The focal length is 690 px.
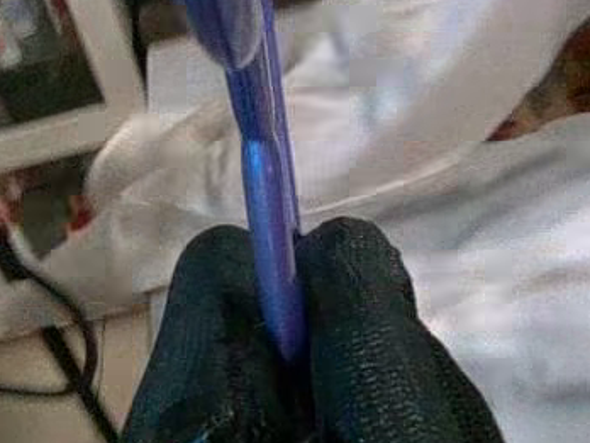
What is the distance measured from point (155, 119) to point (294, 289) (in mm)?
431

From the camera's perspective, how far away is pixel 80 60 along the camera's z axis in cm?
98.2

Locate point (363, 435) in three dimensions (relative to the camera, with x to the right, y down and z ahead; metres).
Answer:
(0.006, 0.018, 0.060)

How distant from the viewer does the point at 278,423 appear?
0.211 ft

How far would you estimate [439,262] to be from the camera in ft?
1.189

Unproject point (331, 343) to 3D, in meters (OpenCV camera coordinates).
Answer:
(0.003, 0.012, 0.069)

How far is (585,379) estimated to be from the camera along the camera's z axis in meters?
0.301

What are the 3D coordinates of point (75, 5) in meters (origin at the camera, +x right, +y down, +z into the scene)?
(-0.301, -0.295, 0.913)

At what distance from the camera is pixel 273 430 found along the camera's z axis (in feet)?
0.207

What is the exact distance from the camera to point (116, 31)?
3.087 ft

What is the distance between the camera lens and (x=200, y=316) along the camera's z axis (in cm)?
7.1

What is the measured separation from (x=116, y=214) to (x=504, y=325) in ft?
0.741

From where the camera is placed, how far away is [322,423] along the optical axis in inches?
2.52

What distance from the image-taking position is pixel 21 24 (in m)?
0.941

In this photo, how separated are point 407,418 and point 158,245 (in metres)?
0.343
